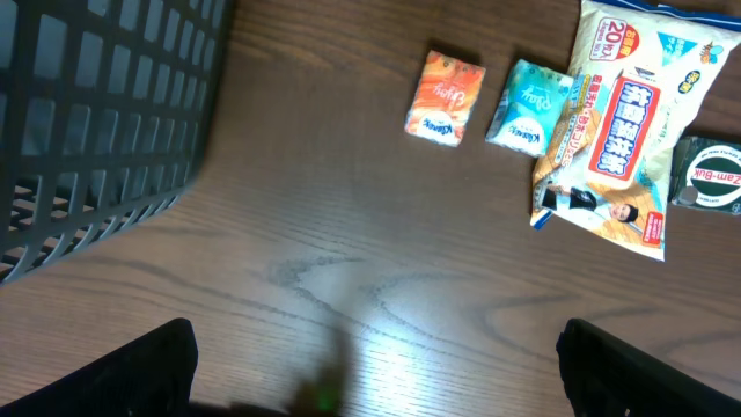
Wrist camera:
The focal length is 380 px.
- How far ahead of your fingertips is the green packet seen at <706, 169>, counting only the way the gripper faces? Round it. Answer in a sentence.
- The approach-axis offset between the TCP and the green packet seen at <706, 169> is 25 centimetres.
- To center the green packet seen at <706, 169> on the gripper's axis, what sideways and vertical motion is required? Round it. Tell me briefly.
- Shift 30 centimetres right and 4 centimetres down.
